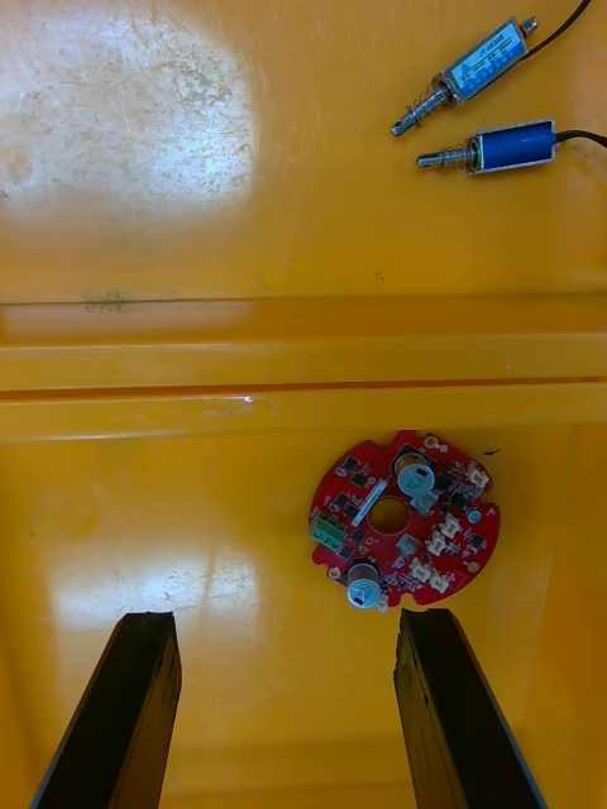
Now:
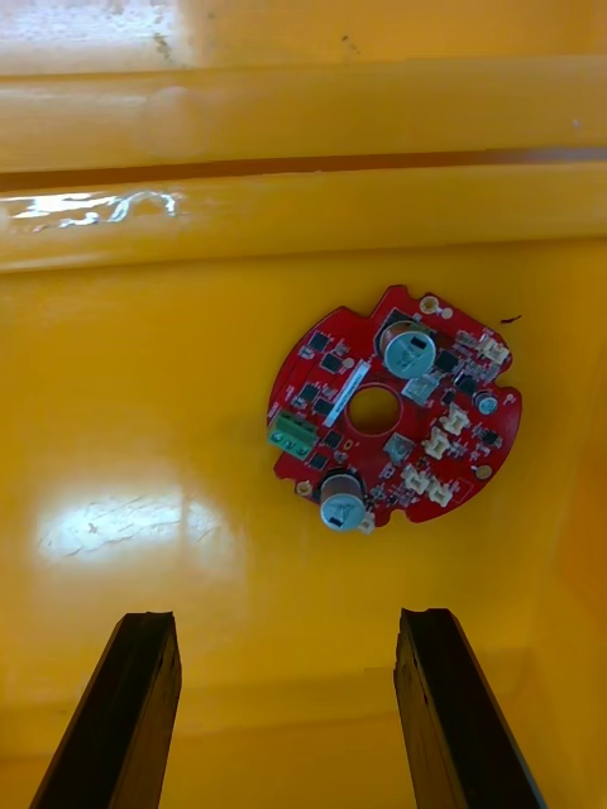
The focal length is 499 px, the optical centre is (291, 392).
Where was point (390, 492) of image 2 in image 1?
[400, 579]
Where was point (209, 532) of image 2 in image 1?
[256, 605]
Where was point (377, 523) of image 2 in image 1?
[390, 604]
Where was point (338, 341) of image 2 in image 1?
[364, 465]
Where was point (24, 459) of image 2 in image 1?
[125, 540]
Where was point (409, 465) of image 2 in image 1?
[415, 559]
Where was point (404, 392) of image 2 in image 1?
[412, 503]
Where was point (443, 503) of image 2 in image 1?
[441, 590]
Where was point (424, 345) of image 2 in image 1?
[426, 474]
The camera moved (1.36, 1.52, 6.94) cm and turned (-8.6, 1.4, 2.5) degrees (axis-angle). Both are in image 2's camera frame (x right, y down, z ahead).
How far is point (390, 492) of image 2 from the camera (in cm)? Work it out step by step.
Match in image 1: (400, 579)
Lens distortion: small
Without the rotation = (400, 579) rotated by (8.6, -1.4, -2.5) degrees = (389, 493)
Shift in x = 389 - 390 = -1 px, too small to triangulate
Depth by eye: about 19.5 cm
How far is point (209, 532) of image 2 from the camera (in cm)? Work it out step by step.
Match in image 1: (256, 605)
Lens distortion: small
Without the rotation = (256, 605) rotated by (8.6, -1.4, -2.5) degrees = (253, 523)
Shift in x = 253 - 209 = 44 px
Pixels from centre = 253 - 291 = -38 px
Depth = (focal length * move right - pixels from centre * move ahead) / shift = (499 * 1.36 - (-38) * 6.94) / 44 = (678.64 - (-263.72)) / 44 = 942.36 / 44 = 21.4 cm
